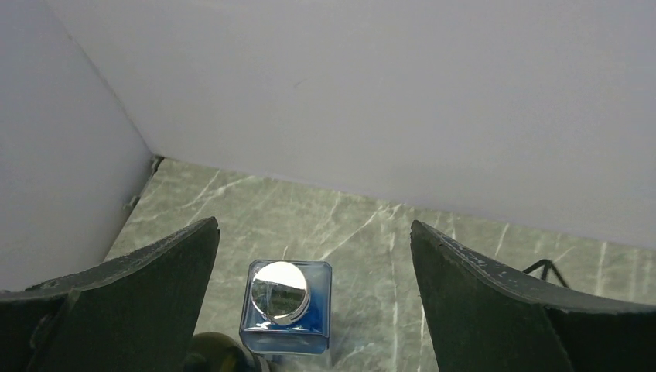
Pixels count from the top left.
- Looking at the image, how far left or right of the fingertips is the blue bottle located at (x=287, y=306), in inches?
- Approximately 0.7 inches to the left.
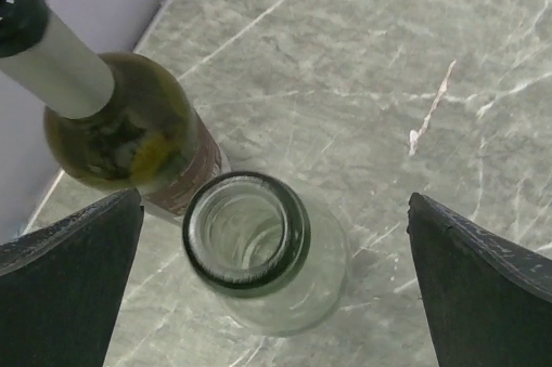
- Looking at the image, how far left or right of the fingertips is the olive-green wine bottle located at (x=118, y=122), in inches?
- Approximately 2.9 inches to the left.
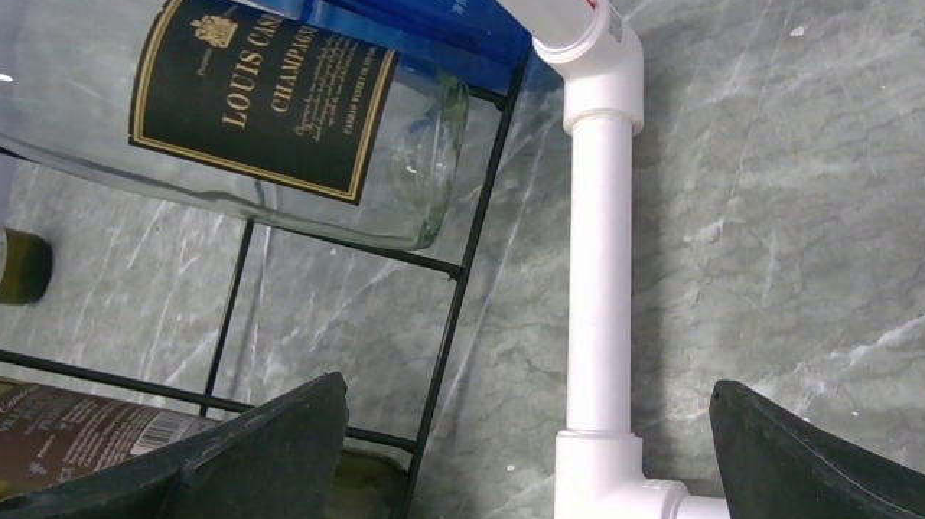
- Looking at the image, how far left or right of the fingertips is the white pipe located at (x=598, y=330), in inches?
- Approximately 0.9 inches to the right.
